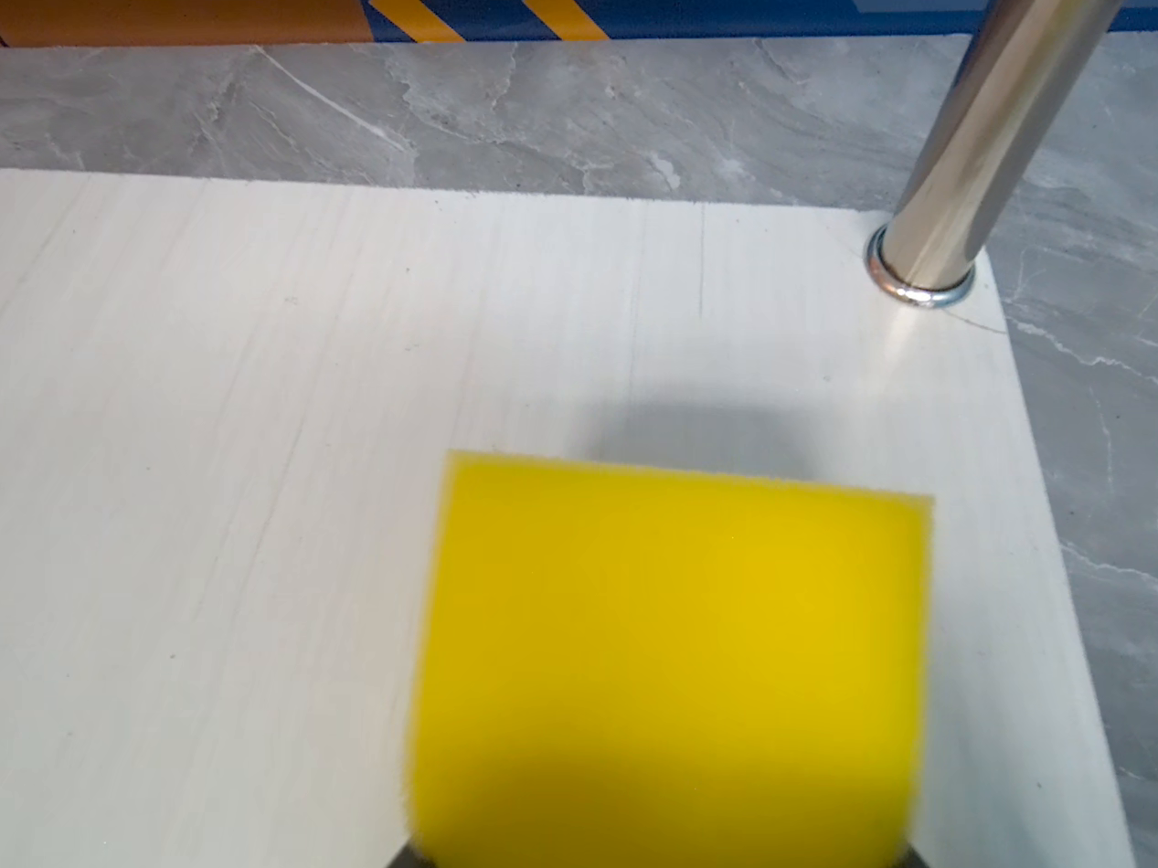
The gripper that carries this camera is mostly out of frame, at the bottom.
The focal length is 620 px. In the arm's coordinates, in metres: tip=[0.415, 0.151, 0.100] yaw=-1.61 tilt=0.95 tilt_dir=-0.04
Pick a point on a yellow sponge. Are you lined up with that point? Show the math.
Yellow sponge: at (669, 708)
Where the gripper would land, going straight down: (660, 830)
Gap right in the picture ≈ 0.001 m
Gap up in the picture ≈ 0.014 m
Picture right, in the arm's axes = (cos(yaw), sin(yaw)) = (cos(-1.61), sin(-1.61)) = (-0.039, -0.999)
Picture up, in the arm's axes = (-sin(yaw), cos(yaw)) = (0.999, -0.039)
Move = gap right * picture right + gap up * picture up = 0.001 * (-0.039, -0.999) + 0.014 * (0.999, -0.039) = (0.014, -0.002) m
Target = tip + move = (0.415, 0.151) + (0.014, -0.002) = (0.429, 0.149) m
Length of the move = sqrt(0.014^2 + (-0.002)^2) = 0.014 m
Lined up (within 0.02 m)? 0.014 < 0.02, so yes
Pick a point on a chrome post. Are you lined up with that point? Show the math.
Chrome post: at (983, 139)
Where the gripper would land, going straight down: (660, 830)
Gap right in the picture ≈ 0.071 m
Gap up in the picture ≈ 0.125 m
Picture right, in the arm's axes = (cos(yaw), sin(yaw)) = (cos(-1.61), sin(-1.61)) = (-0.039, -0.999)
Picture up, in the arm's axes = (-sin(yaw), cos(yaw)) = (0.999, -0.039)
Move = gap right * picture right + gap up * picture up = 0.071 * (-0.039, -0.999) + 0.125 * (0.999, -0.039) = (0.122, -0.076) m
Target = tip + move = (0.415, 0.151) + (0.122, -0.076) = (0.537, 0.075) m
Length of the move = sqrt(0.122^2 + (-0.076)^2) = 0.144 m
Lined up (within 0.02 m)? 0.144 >= 0.02, so no
